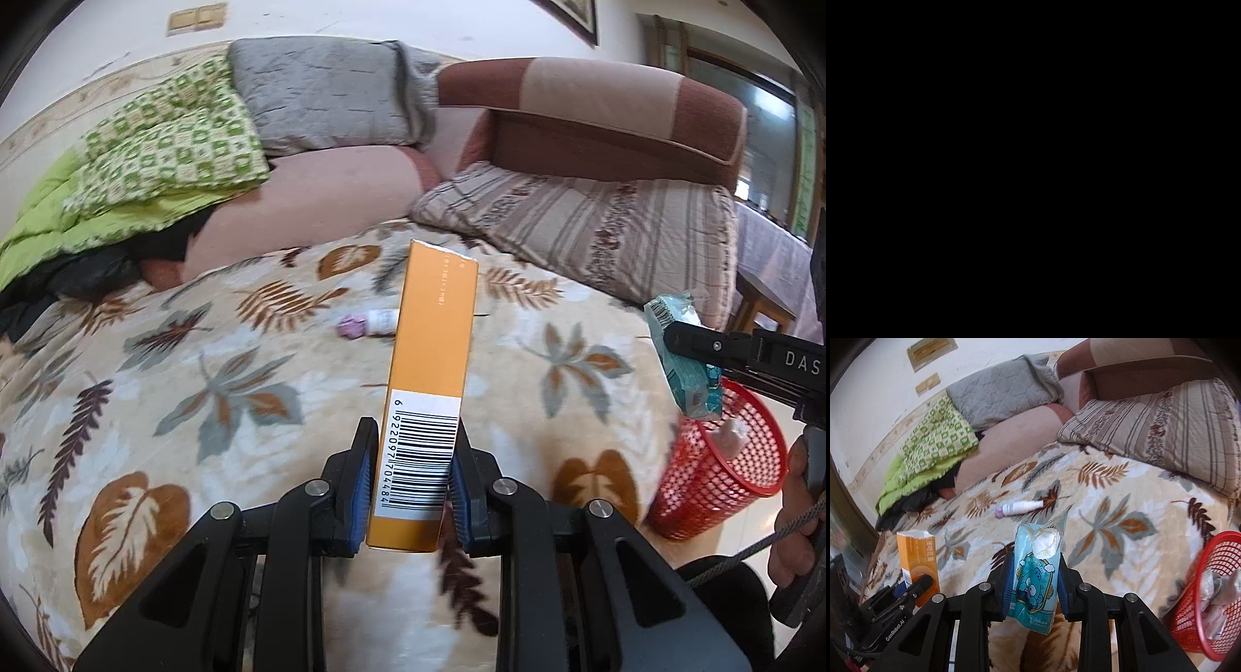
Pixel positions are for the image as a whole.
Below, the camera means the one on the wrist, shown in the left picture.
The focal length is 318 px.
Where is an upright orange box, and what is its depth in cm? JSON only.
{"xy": [428, 382], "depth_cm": 9.5}
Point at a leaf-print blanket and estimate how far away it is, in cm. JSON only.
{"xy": [155, 393], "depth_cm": 25.9}
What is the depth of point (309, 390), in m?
0.294
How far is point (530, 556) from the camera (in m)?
0.052
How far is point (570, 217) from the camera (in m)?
0.574
